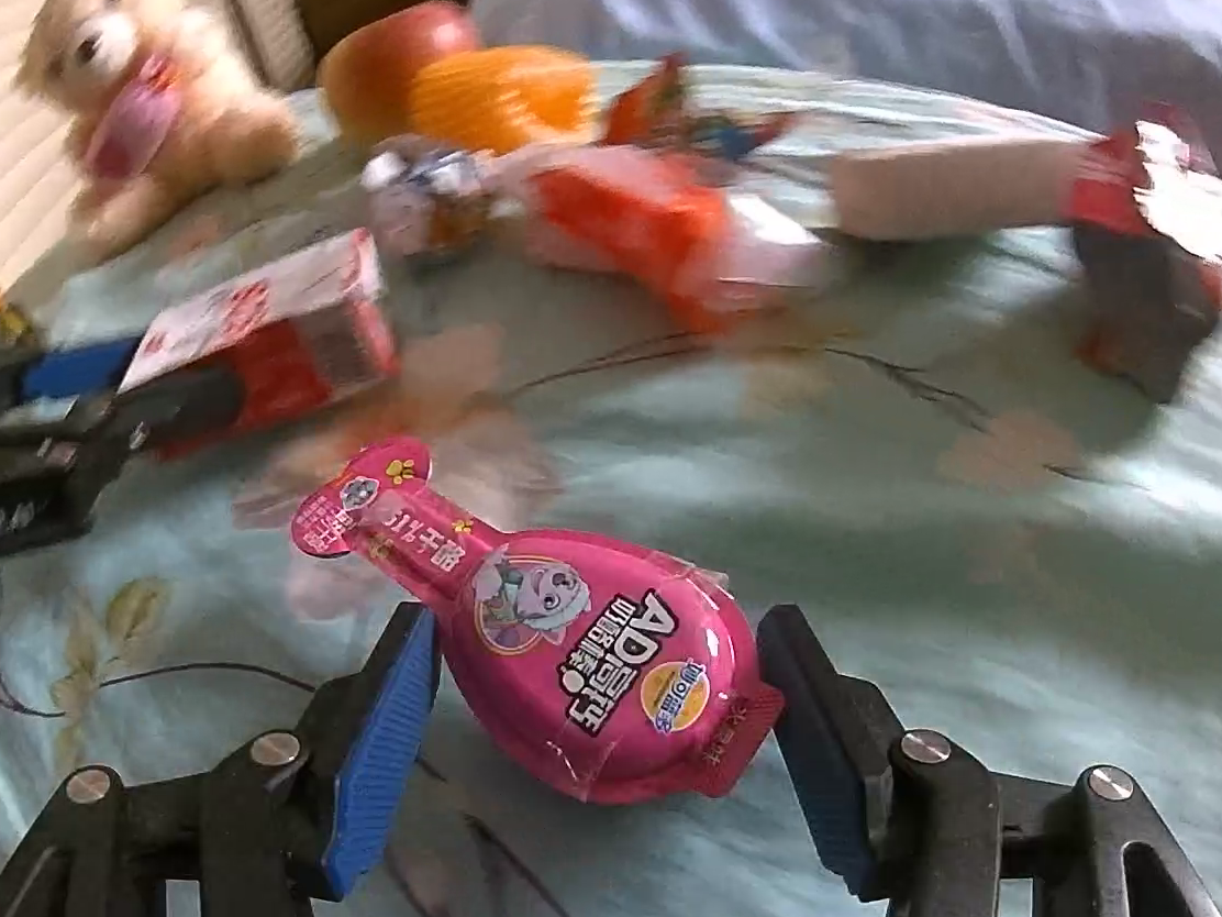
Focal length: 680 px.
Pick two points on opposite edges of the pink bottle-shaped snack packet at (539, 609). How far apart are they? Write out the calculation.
Real size ~ 3.8 cm
Edges: (487, 730), (573, 531)
Size in pixels = sqrt((573 - 487)**2 + (730 - 531)**2) = 217 px
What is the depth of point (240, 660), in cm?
14.5
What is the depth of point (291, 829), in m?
0.065
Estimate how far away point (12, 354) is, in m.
0.163
